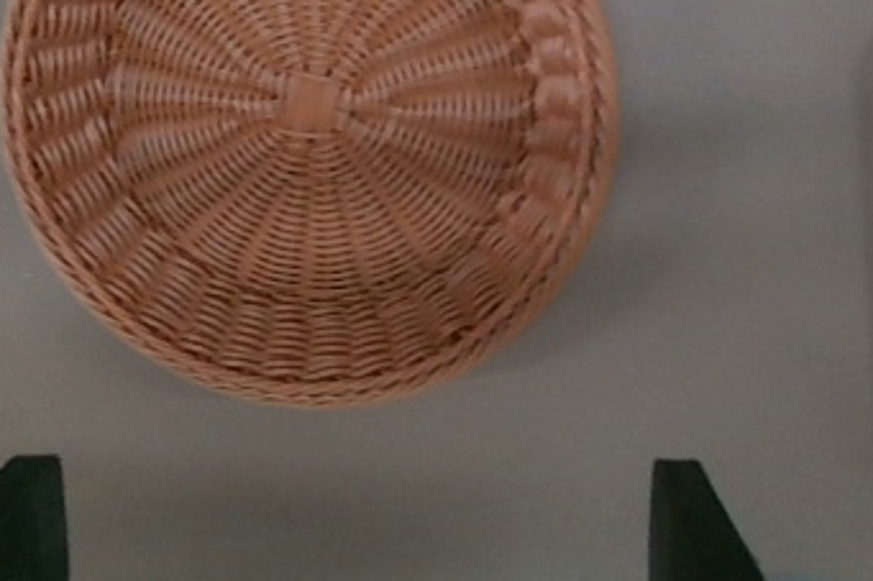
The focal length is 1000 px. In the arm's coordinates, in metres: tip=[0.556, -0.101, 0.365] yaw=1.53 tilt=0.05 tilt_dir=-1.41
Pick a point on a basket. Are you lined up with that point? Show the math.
Basket: at (311, 75)
Going straight down, the gripper lands at: (447, 136)
Error right in the picture ≈ -0.068 m
Error up in the picture ≈ 0.032 m
Picture right, in the arm's axes = (cos(yaw), sin(yaw)) = (cos(1.53), sin(1.53)) = (0.041, 0.999)
Picture up, in the arm's axes = (-sin(yaw), cos(yaw)) = (-0.999, 0.041)
Move = error right * picture right + error up * picture up = -0.068 * (0.041, 0.999) + 0.032 * (-0.999, 0.041) = (-0.035, -0.067) m
New position = tip + move = (0.556, -0.101) + (-0.035, -0.067) = (0.521, -0.168) m
Length of the move = sqrt((-0.035)^2 + (-0.067)^2) = 0.076 m
Lined up (within 0.02 m)? 0.076 >= 0.02, so no
